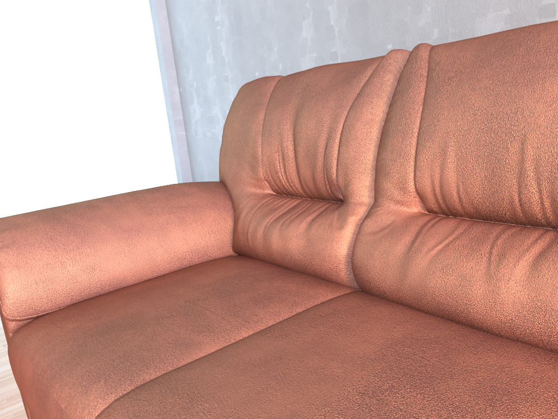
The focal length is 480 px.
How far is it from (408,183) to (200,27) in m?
2.86

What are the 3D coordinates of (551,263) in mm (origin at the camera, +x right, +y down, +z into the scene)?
(419, 83, 742)

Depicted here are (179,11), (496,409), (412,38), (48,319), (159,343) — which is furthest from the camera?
(179,11)

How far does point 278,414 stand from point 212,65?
10.1 feet

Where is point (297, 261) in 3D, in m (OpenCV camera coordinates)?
(0.05, 0.13, 1.18)

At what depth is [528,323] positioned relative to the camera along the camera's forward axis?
744 millimetres

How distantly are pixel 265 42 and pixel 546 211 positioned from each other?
239cm

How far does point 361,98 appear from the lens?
3.76ft

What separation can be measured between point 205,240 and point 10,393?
36.2 inches

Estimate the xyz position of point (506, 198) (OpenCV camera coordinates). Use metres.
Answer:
(0.40, -0.02, 0.86)

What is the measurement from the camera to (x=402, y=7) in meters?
2.12

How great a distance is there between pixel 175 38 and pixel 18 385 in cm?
318

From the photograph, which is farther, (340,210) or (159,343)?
(340,210)

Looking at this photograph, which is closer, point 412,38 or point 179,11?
point 412,38

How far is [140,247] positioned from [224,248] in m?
0.26

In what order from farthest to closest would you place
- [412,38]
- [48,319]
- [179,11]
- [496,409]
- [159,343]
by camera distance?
[179,11] > [412,38] > [48,319] > [159,343] > [496,409]

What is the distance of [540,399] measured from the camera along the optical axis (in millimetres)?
633

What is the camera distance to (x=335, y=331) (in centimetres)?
87

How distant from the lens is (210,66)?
11.3 feet

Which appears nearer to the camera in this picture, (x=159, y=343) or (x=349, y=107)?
(x=159, y=343)

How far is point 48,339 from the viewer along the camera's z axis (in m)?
1.02

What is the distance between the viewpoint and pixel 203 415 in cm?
67

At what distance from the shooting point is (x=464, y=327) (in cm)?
84
